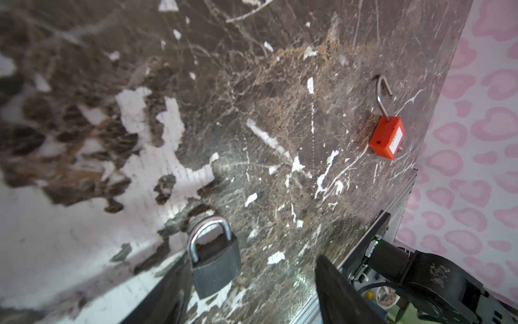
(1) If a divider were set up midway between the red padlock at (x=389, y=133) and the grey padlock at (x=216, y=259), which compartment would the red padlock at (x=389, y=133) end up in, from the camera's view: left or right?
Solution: Right.
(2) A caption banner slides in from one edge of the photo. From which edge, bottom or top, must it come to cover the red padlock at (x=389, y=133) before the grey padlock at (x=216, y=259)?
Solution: Top.
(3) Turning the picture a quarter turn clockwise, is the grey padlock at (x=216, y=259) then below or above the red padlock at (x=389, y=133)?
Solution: Above.
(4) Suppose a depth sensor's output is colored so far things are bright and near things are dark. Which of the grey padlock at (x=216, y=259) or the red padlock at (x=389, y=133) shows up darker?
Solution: The grey padlock.
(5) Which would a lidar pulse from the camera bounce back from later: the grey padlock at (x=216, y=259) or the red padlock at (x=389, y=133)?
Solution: The red padlock.
